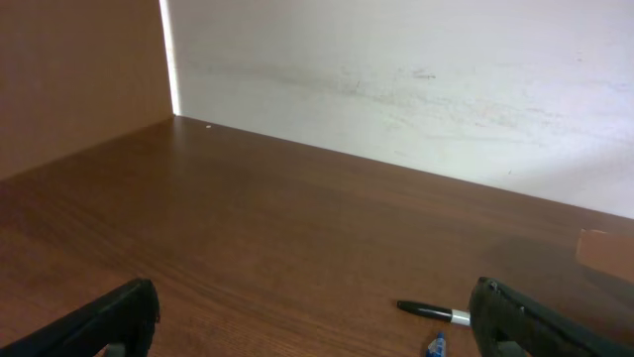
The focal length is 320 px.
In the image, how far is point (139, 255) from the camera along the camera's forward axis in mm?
350

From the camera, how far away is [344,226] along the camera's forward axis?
0.432 metres

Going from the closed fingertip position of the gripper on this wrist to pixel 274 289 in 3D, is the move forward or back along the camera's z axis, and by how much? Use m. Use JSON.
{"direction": "forward", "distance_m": 0.232}

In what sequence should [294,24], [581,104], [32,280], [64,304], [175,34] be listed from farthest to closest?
[175,34]
[294,24]
[581,104]
[32,280]
[64,304]

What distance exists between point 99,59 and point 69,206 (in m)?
0.286

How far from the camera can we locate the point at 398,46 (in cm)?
53.4

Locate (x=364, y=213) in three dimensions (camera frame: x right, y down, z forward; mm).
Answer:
(67, 50, 466)

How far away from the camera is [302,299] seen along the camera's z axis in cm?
31.8

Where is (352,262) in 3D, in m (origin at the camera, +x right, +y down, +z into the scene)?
(0.040, 0.096, 0.373)

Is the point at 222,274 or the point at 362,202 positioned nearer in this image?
the point at 222,274

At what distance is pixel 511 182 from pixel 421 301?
0.357 meters

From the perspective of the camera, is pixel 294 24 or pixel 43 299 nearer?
pixel 43 299

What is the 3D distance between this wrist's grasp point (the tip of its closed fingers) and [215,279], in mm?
267

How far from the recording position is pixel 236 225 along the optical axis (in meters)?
0.412

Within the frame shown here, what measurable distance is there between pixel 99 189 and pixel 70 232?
3.82 inches

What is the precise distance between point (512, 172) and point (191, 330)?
55.2 centimetres

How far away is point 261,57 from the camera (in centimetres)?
62.3

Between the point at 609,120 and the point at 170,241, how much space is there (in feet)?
2.113

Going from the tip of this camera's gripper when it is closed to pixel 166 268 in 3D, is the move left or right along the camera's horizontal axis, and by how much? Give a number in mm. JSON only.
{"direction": "left", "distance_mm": 158}

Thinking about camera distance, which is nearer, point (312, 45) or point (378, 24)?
point (378, 24)

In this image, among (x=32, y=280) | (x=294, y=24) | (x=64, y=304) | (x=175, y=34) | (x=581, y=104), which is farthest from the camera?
(x=175, y=34)

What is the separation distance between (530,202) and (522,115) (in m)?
0.149

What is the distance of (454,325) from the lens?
0.308 metres

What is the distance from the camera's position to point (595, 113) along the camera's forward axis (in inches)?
19.07

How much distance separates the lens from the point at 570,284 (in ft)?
1.230

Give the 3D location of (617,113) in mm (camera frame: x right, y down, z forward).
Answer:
(448, -98, 476)

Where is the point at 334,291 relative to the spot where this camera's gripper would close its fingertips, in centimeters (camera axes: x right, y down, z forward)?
(1.8, 8.2, 23.7)
